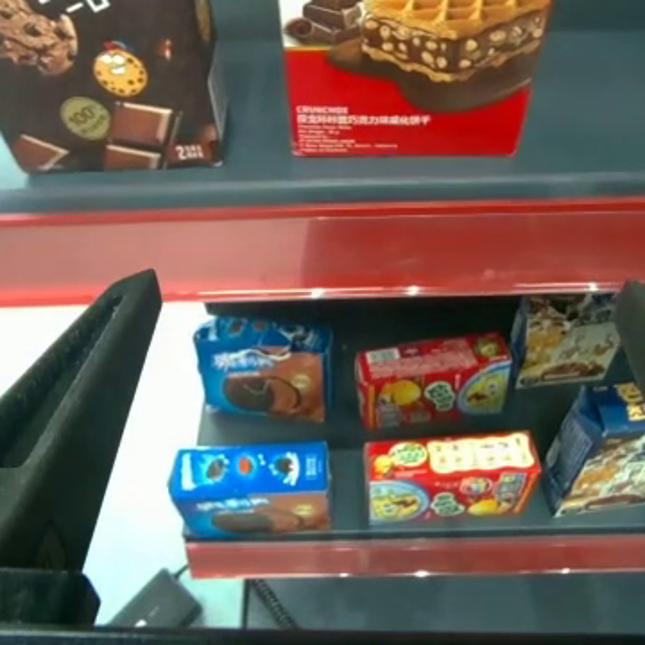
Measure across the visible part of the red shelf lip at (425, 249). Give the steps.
Real span: about 3.7 cm
Edge pixels: (424, 202), (426, 296)
Span in the image = sqrt((426 - 424)^2 + (296 - 202)^2) = 94 px
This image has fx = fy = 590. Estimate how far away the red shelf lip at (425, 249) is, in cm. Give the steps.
Depth = focal length * real span / span in the image = 590 * 3.7 / 94 = 23.2 cm
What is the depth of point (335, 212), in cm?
21.2
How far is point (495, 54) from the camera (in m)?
0.194
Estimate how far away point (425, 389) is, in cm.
52.5
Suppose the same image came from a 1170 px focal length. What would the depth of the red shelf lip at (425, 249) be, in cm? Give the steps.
Depth = focal length * real span / span in the image = 1170 * 3.7 / 94 = 46.1 cm
